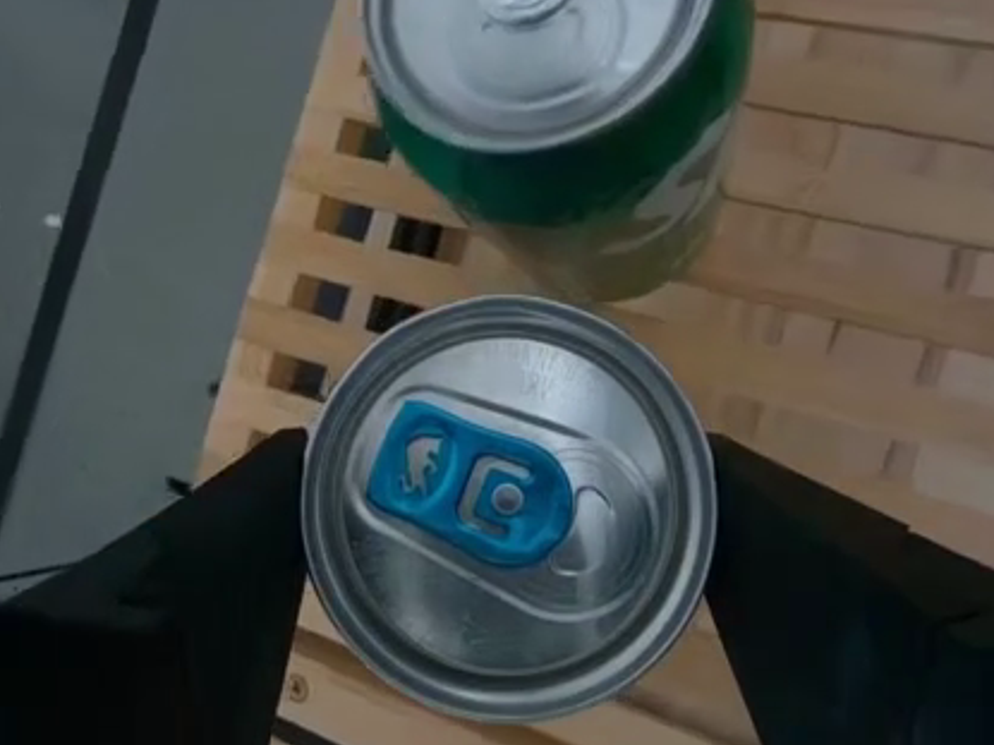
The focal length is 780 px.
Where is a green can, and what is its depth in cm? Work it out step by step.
Location: (556, 10)
Edge pixels: (379, 101), (738, 101)
Apparent size = 738 - 379 = 359 px
True size ~ 5.6 cm
Depth = focal length * true size / apparent size = 780 * 5.6 / 359 = 12.2 cm
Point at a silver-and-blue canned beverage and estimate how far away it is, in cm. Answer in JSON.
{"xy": [508, 468], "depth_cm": 9.4}
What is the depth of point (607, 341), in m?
0.10
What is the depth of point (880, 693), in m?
0.07
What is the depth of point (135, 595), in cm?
6.0
